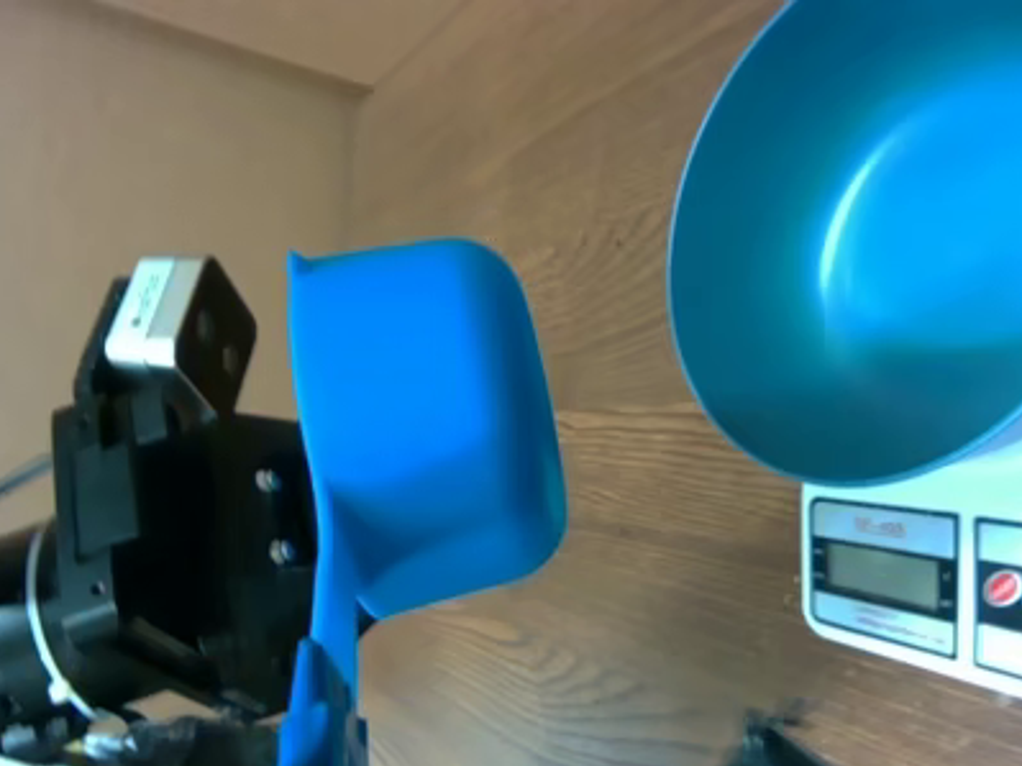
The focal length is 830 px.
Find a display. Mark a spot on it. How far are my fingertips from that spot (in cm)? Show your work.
Where the fingertips would meet: pixel (488, 762), depth ≈ 9.5 cm
Display: pixel (887, 575), depth ≈ 33.1 cm
Forward = object depth - fingertip depth = 33.1 - 9.5 = 23.6 cm
Right of the fingertips ≈ 15.9 cm
Down from the fingertips ≈ 1.3 cm
Distance = sqrt(forward^2 + right^2 + down^2) = sqrt(23.6^2 + 15.9^2 + 1.3^2) = 28.5 cm
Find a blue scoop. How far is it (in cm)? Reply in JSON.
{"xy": [426, 411], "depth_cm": 14.7}
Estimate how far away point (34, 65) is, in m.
0.79
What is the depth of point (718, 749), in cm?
43.0
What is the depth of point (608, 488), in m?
0.52
